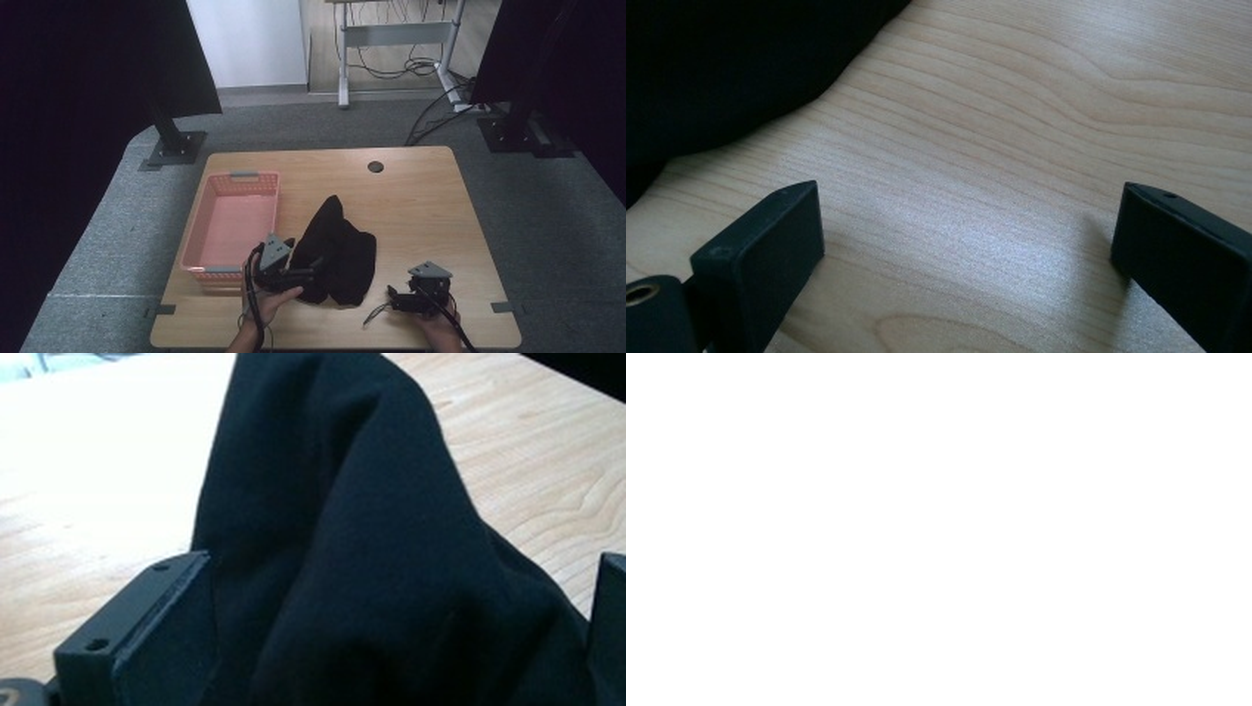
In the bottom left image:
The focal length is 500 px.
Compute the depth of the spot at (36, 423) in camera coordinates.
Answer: Looks like 39 cm.
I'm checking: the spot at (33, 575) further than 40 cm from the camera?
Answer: no
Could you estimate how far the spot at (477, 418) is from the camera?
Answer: The depth is 42 cm.
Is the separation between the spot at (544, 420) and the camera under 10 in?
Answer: no
